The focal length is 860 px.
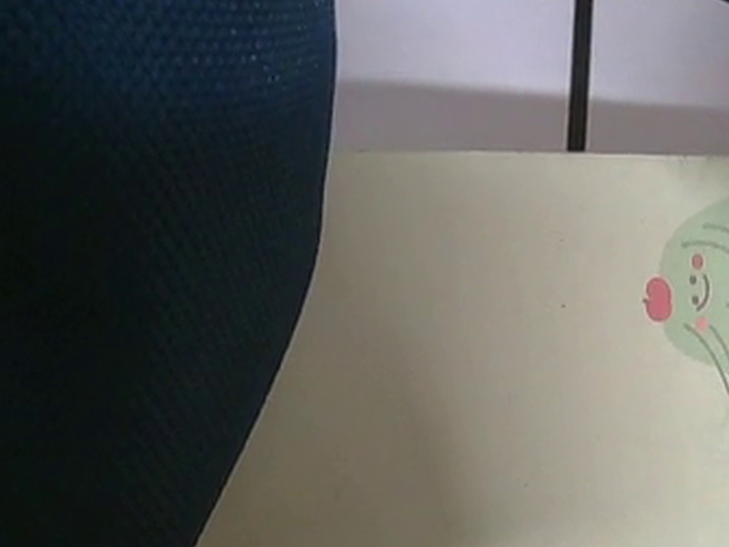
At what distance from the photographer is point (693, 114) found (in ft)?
0.500

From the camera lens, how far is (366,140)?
4.75 inches

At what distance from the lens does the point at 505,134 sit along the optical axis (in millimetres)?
132

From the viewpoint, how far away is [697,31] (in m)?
0.154

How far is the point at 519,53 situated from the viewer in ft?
0.441

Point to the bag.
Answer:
(536, 480)

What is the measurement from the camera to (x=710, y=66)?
0.155 m

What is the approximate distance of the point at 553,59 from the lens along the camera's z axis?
0.452ft

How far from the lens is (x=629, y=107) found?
145mm
